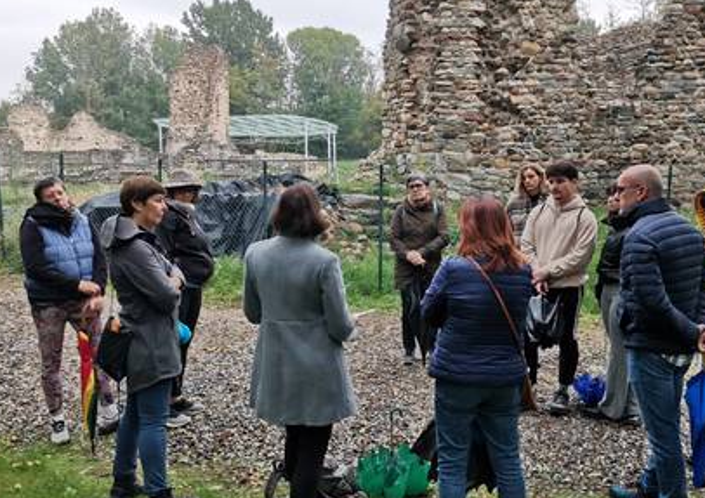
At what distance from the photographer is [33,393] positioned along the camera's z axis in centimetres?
677

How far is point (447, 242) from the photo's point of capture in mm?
6730

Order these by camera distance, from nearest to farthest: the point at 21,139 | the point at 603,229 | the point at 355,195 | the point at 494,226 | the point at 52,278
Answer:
the point at 494,226 < the point at 52,278 < the point at 603,229 < the point at 355,195 < the point at 21,139

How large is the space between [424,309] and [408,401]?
288 cm

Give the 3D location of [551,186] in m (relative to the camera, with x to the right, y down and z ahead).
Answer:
(1.50, -0.47, 5.45)

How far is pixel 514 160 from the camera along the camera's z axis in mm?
11930

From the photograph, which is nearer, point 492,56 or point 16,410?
point 16,410

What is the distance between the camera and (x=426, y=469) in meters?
4.38

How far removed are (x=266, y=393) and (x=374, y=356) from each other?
4.02 meters

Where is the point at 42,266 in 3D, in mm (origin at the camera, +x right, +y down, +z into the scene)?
(-2092, 113, 5134)

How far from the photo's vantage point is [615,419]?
547 cm

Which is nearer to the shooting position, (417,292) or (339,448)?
(339,448)

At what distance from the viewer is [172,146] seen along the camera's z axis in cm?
3429

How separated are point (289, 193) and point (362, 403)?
3.04 metres

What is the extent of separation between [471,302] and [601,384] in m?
2.82

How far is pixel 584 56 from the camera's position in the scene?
1213cm

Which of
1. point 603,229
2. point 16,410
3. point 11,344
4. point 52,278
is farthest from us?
point 603,229

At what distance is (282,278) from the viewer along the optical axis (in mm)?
3586

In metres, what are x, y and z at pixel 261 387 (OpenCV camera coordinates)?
(-0.45, 0.69, 3.73)

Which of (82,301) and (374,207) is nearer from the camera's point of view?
(82,301)

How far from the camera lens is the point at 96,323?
5.39 metres

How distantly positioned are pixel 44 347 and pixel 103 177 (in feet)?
73.8

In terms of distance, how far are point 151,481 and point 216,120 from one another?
31.6m
